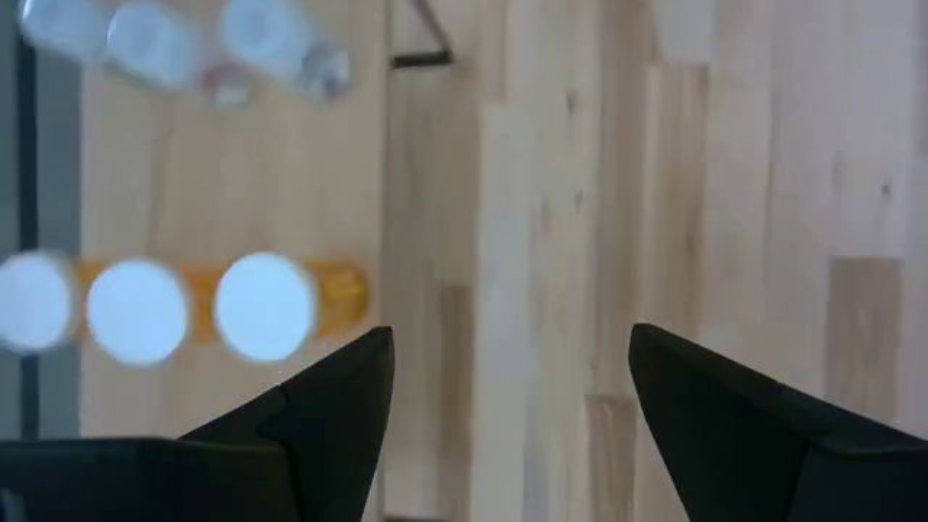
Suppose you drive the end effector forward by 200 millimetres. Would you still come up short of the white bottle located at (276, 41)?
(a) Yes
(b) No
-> b
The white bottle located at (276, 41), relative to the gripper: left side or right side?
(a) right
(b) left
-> b
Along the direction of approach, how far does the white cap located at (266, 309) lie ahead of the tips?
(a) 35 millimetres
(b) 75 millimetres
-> b
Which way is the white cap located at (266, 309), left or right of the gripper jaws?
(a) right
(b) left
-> b
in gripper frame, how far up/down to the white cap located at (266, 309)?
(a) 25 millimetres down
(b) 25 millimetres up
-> a
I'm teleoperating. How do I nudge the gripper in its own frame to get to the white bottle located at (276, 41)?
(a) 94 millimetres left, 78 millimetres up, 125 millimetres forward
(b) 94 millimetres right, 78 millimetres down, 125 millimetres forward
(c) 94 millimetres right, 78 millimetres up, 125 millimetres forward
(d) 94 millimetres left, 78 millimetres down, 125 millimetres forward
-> a
